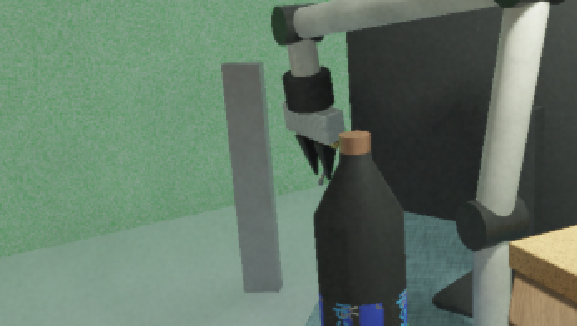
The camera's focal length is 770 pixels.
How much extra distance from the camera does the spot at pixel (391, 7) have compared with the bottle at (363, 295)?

15.0 centimetres

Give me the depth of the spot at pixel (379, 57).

111.3 centimetres

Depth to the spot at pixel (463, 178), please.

106.0 centimetres

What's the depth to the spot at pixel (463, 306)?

101.8 centimetres

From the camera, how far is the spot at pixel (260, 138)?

274.3 centimetres

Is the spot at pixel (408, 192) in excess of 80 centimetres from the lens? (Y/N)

Y

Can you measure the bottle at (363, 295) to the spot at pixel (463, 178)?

39.8 centimetres

